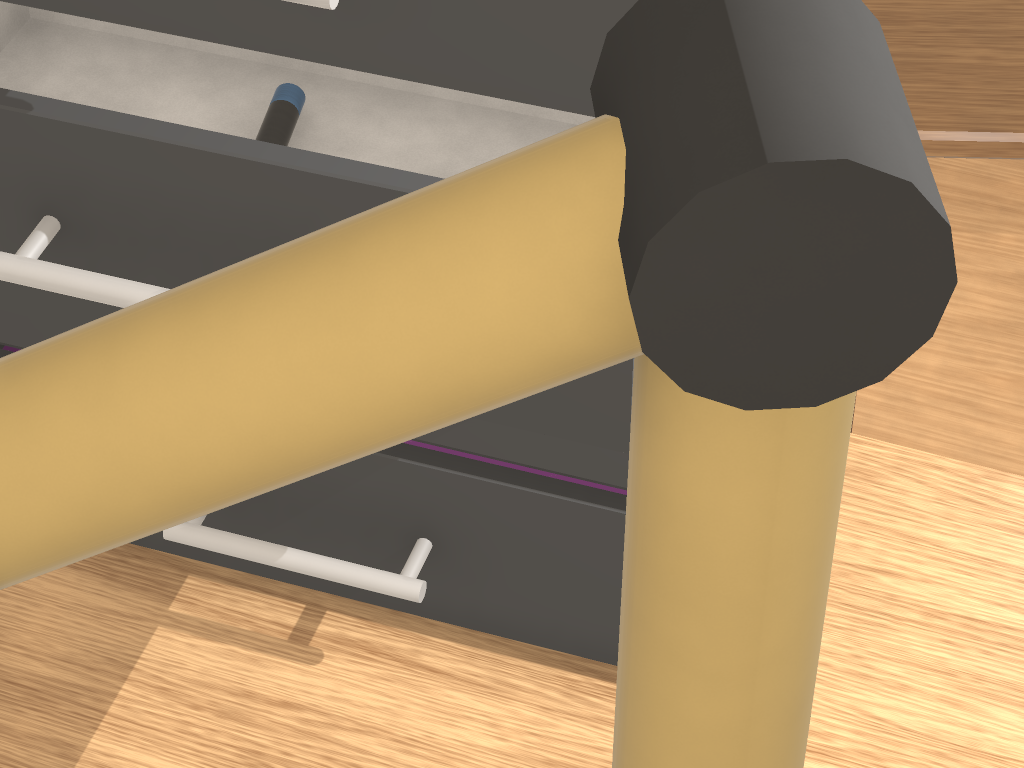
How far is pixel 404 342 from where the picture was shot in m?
0.666

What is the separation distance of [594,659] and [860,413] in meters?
1.438

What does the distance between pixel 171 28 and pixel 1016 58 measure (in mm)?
1479

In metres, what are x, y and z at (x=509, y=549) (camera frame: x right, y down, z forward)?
(-0.001, 0.079, 1.150)

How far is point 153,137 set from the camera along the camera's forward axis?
35.75 inches

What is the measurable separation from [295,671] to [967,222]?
1774 mm

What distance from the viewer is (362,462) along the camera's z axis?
114.4cm

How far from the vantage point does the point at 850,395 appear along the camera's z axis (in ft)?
2.286

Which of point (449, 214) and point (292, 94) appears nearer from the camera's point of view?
point (449, 214)

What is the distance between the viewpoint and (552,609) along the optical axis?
3.833 feet

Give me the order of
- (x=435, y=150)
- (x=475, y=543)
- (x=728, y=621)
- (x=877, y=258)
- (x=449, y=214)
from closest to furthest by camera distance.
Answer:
1. (x=877, y=258)
2. (x=449, y=214)
3. (x=728, y=621)
4. (x=435, y=150)
5. (x=475, y=543)

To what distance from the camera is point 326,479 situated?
1.160m

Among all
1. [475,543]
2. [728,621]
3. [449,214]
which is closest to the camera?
[449,214]

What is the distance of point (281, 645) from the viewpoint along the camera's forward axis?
1.210 metres

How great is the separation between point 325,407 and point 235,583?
1.891 feet

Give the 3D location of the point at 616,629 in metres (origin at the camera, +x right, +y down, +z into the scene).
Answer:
(0.051, 0.119, 1.163)

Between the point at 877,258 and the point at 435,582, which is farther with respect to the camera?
the point at 435,582

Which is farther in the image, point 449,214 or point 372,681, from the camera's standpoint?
point 372,681

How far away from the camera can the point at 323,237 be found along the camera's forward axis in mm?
688

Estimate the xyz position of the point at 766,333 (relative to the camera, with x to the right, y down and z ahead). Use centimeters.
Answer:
(6.8, -1.3, 64.0)

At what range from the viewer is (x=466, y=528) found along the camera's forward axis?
1150 millimetres

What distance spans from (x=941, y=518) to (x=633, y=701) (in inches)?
20.47

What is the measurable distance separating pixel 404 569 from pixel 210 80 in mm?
249
